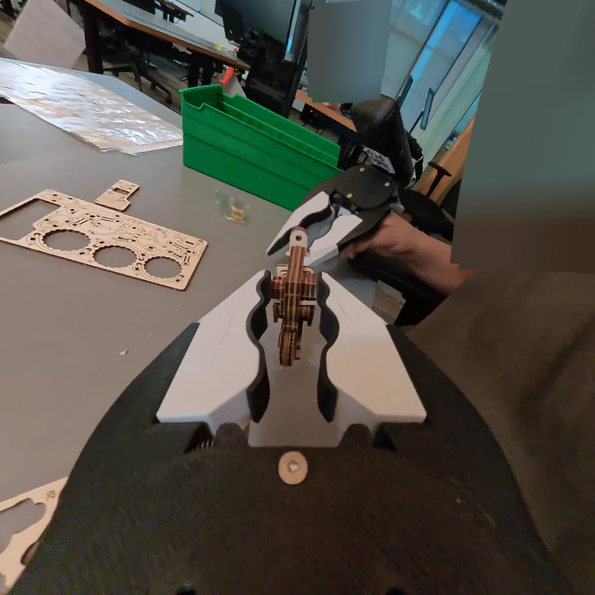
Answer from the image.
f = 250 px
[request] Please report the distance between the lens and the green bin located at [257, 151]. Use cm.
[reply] About 39.8 cm.
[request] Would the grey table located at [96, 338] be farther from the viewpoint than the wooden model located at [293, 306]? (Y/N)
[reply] Y.
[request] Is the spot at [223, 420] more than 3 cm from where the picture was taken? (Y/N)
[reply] Y.
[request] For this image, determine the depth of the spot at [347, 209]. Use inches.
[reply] About 11.8 in.
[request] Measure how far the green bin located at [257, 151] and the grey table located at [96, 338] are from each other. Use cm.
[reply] About 35.0 cm.
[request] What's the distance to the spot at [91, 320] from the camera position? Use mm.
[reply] About 191 mm.
